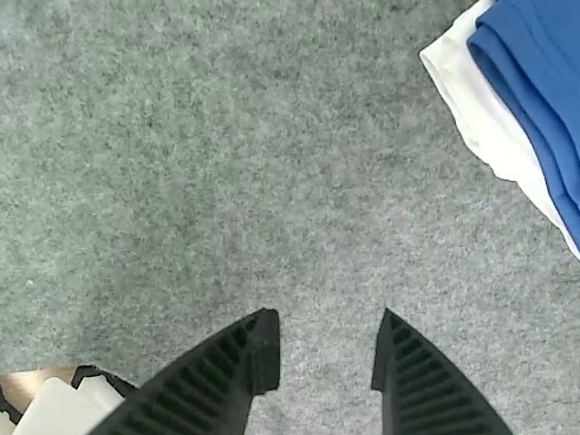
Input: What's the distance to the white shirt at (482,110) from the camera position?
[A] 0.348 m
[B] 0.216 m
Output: [B] 0.216 m
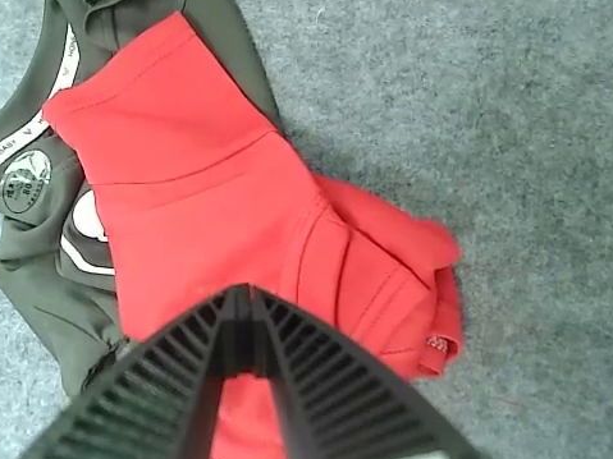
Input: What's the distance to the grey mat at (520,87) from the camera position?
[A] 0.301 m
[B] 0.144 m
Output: [A] 0.301 m
